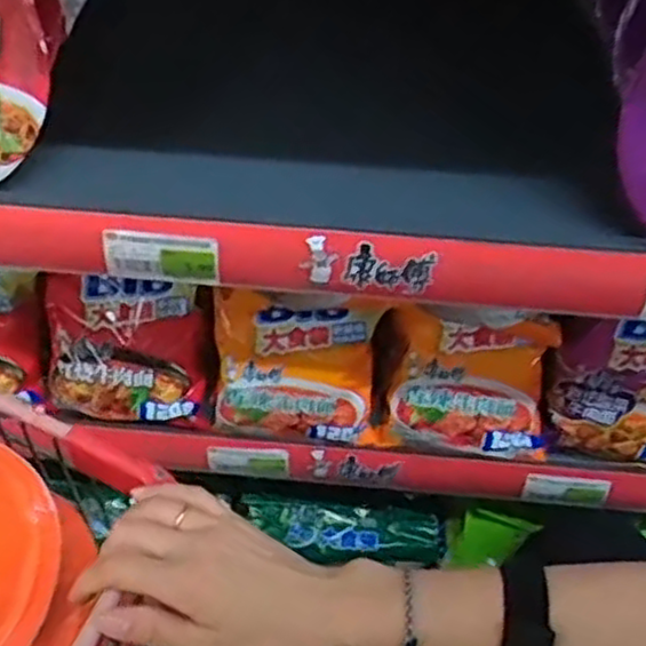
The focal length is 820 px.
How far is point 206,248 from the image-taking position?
22.13 inches

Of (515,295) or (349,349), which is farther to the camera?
(349,349)

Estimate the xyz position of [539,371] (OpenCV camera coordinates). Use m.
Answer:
(0.193, 0.043, 0.742)

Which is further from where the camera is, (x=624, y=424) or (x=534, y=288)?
(x=624, y=424)

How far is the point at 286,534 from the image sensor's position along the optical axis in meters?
0.882

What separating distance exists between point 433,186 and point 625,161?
0.126 m

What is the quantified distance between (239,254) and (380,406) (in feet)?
0.914

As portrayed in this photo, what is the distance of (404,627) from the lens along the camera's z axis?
408 millimetres

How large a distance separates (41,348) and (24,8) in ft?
1.104

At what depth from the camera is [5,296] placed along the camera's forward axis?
0.728 meters

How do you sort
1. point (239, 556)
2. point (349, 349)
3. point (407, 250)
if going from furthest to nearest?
1. point (349, 349)
2. point (407, 250)
3. point (239, 556)

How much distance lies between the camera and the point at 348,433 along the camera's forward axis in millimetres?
761

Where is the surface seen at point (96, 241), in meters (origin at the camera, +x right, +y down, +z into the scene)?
(-0.156, -0.056, 0.566)

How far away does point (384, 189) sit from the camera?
595mm

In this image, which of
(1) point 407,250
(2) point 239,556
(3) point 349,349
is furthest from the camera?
(3) point 349,349

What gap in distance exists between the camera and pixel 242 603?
413 millimetres

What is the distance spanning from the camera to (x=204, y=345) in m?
0.754

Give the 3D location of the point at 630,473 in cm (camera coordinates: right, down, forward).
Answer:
(28.7, 14.1, 77.3)

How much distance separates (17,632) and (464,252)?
14.42 inches

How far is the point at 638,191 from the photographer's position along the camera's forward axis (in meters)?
0.536

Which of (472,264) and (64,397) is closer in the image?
(472,264)

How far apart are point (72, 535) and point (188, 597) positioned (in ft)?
0.550

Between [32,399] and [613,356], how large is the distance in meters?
0.535
